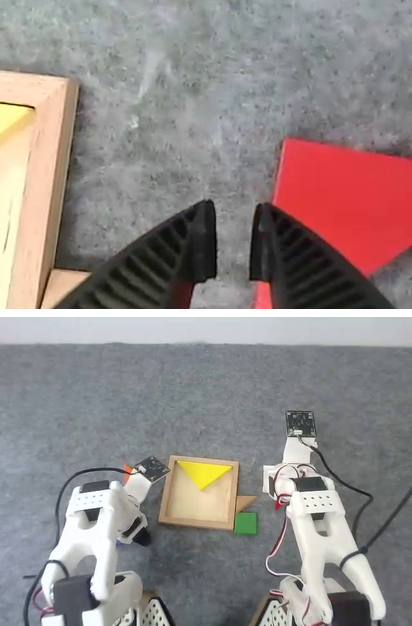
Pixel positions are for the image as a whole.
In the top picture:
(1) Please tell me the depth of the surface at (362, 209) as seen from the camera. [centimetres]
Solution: about 15.2 centimetres
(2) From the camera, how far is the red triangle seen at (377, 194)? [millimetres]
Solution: about 151 millimetres
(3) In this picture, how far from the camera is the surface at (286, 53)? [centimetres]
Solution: about 16.5 centimetres
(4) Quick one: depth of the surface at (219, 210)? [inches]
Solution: about 6.6 inches
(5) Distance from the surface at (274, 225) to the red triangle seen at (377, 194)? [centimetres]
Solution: about 4.8 centimetres
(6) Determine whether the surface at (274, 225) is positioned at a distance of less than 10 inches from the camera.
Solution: yes
